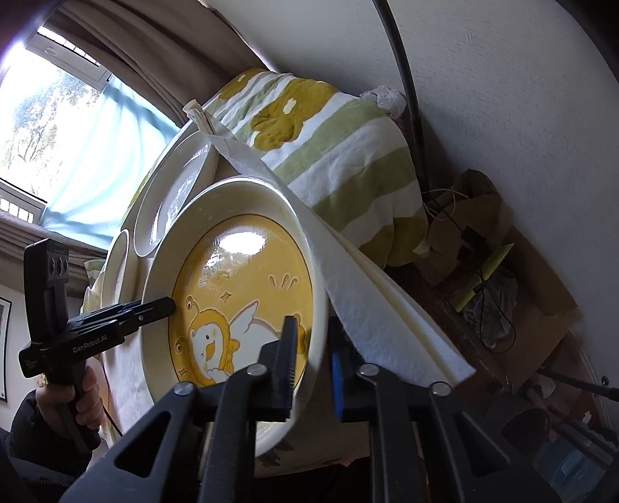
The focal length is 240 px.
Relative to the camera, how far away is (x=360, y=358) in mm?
85

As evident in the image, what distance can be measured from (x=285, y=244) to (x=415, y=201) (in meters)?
0.413

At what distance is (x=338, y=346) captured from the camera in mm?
90

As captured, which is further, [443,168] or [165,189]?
[443,168]

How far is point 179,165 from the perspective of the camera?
0.987 feet

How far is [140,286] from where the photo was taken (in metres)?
0.269

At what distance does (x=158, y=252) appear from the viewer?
182 millimetres

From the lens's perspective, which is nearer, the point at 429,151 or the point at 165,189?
the point at 165,189

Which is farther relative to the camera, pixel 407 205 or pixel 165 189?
pixel 407 205

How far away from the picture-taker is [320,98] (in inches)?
17.21

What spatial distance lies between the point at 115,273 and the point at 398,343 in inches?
18.83

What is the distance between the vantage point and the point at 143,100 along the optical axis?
32.44 inches

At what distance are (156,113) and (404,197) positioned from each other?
136.5 centimetres

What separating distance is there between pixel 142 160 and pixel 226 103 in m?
0.777

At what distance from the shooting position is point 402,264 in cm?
56.4

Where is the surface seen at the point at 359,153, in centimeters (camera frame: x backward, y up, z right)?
(-39.3, 20.0, 8.9)

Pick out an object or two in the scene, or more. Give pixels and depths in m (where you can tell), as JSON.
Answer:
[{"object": "black pole", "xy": [406, 96]}, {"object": "green-striped flowered blanket", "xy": [329, 146], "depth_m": 0.409}, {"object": "bowl", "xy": [258, 271], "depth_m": 0.150}]

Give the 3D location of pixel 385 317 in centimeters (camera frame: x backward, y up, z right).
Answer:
(-8.4, -2.0, 2.8)
